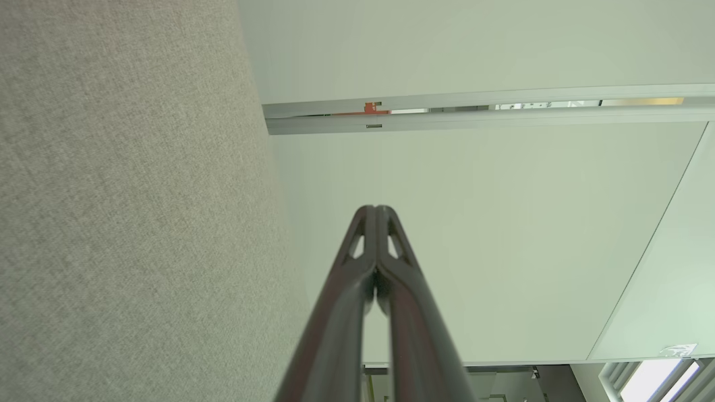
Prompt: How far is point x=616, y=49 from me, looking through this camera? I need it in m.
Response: Its depth is about 0.60 m.

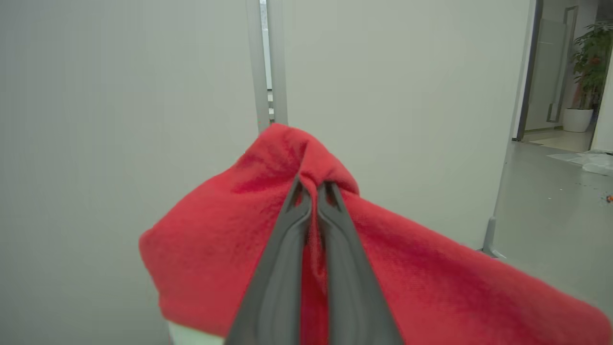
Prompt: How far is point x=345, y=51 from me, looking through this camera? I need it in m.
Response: Its depth is about 0.64 m.

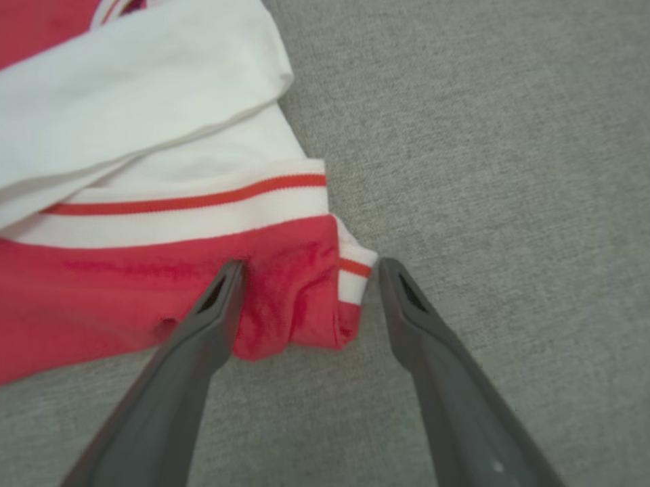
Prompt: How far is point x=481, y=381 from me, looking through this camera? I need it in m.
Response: Its depth is about 0.07 m.

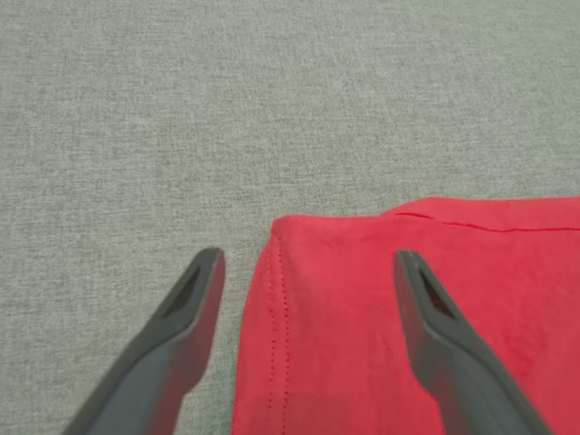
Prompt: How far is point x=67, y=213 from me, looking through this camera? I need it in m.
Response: Its depth is about 0.16 m.

